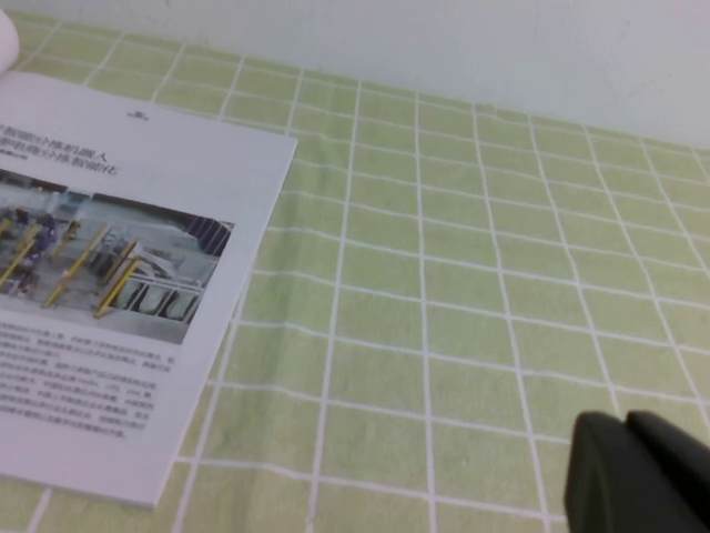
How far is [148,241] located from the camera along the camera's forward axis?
0.353 metres

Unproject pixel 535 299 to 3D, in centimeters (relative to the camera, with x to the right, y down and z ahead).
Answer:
(10.3, 1.0, 38.1)

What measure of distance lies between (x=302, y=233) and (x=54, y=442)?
177mm

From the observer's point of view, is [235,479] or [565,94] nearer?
[235,479]

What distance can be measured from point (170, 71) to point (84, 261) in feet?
0.727

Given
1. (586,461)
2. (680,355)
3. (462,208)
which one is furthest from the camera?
(462,208)

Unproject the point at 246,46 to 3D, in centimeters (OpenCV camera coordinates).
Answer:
(-8.5, -18.9, 54.3)

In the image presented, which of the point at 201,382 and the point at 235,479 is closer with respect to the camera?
the point at 235,479

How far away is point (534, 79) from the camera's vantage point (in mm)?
548

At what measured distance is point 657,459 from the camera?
96 mm

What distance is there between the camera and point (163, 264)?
0.341m

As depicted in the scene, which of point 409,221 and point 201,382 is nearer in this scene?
point 201,382

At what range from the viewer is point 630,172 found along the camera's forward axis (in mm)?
521

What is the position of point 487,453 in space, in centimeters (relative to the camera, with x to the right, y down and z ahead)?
(5.8, 7.5, 29.3)

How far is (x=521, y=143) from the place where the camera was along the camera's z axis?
0.524m

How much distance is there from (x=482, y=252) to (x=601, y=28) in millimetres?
237

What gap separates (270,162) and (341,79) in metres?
0.150

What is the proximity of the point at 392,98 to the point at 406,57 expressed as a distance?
0.035 metres

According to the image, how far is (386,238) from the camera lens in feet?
1.309

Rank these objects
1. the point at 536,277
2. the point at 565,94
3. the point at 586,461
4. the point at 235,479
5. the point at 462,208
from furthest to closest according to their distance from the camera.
the point at 565,94 > the point at 462,208 > the point at 536,277 > the point at 235,479 > the point at 586,461

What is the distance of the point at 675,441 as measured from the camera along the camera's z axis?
10.2cm

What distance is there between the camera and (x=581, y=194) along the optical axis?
1.578 feet

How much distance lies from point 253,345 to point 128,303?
6.2cm
